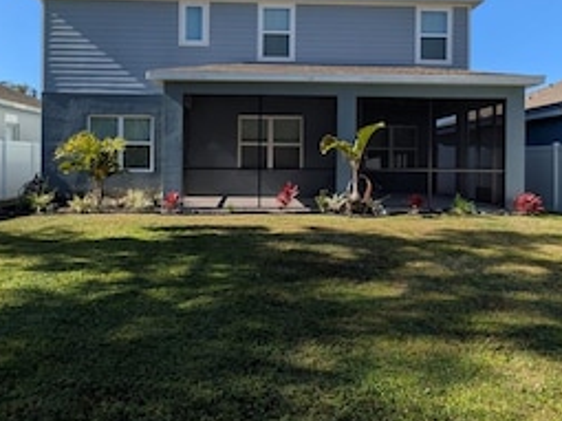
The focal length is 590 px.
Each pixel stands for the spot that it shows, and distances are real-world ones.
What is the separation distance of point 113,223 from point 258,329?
277 inches

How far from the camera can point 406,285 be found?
21.2 ft

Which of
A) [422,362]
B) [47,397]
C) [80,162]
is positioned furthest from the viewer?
[80,162]

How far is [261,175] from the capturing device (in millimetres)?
17132

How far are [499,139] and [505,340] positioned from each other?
11.4 metres

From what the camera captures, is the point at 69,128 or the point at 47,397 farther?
the point at 69,128

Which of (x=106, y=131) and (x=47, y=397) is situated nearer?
(x=47, y=397)

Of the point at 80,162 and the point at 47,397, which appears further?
the point at 80,162

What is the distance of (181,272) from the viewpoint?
274 inches

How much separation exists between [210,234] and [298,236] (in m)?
1.46

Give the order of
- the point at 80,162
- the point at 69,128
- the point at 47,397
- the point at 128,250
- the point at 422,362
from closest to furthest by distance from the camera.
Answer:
the point at 47,397, the point at 422,362, the point at 128,250, the point at 80,162, the point at 69,128

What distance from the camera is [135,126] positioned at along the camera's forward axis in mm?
15815

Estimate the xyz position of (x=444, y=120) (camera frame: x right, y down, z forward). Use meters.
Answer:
(6.04, -3.42, 21.84)

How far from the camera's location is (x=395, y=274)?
702cm

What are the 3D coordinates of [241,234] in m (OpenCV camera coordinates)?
(-0.66, 0.37, 9.97)

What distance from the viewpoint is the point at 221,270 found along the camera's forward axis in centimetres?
709

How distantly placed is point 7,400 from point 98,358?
738mm

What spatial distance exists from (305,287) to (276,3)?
445 inches

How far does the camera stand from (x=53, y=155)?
49.5ft

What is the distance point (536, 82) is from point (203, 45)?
8.44 metres

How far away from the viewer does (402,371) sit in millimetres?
4023

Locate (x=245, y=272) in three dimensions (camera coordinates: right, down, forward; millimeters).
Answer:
(-413, 688, 6995)

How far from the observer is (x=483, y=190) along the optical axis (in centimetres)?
1736
